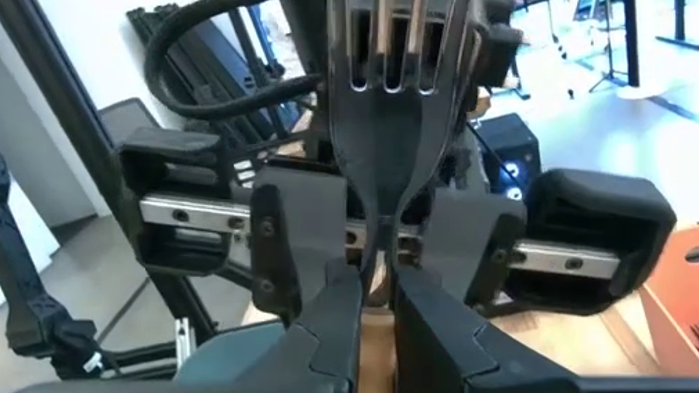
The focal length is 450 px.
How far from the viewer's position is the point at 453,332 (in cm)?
7.2

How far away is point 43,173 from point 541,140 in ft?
13.929

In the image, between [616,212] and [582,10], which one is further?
[582,10]

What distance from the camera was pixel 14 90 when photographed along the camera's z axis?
12.690 feet

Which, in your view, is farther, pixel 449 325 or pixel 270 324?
pixel 270 324

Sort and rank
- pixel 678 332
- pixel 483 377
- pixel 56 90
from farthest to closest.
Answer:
pixel 56 90 > pixel 678 332 > pixel 483 377

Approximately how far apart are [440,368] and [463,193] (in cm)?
7.3

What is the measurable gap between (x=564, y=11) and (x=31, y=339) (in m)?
4.534

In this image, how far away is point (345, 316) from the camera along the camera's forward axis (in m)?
0.077

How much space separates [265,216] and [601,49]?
4.368m

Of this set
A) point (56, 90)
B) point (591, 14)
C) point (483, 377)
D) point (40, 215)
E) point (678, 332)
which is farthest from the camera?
point (40, 215)

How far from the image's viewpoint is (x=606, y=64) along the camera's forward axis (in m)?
3.658

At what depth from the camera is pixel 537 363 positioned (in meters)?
0.062

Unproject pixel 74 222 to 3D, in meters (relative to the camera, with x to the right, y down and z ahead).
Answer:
(-2.685, 0.250, 4.295)

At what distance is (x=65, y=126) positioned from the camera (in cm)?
51.0

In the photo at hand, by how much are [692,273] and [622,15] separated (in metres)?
3.529

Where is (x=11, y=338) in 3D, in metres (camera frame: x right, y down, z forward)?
(-0.520, 0.218, 0.667)

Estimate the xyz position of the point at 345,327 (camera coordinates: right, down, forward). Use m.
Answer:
(-0.001, 0.021, 0.073)

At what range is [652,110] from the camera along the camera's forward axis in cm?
297.4

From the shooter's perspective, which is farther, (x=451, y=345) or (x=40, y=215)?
(x=40, y=215)

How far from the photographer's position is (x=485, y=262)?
0.460 feet

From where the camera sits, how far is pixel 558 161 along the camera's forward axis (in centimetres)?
272.4

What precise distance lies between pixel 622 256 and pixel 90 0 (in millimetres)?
4171
